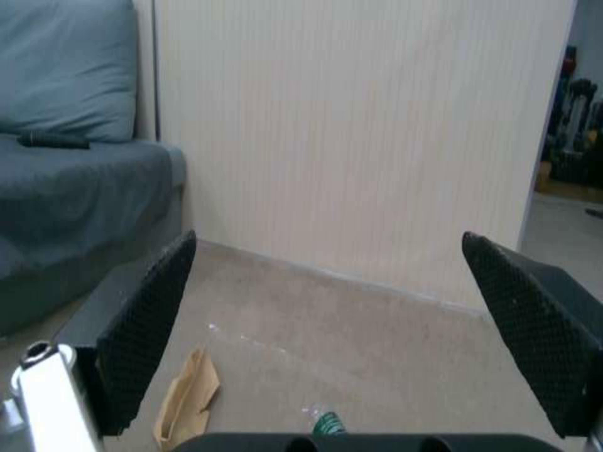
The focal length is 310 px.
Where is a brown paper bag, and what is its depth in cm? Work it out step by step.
Pixel: (186, 402)
Edges: (166, 394), (209, 408)
Size in pixels = sqrt((209 - 166)**2 + (408 - 394)**2) = 45 px
Actual size ~ 8.4 cm
Distance = focal length * actual size / size in pixels = 310 * 8.4 / 45 = 57.9 cm
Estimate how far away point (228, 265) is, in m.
1.093
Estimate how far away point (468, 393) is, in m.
0.688
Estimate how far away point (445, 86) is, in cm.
89.5
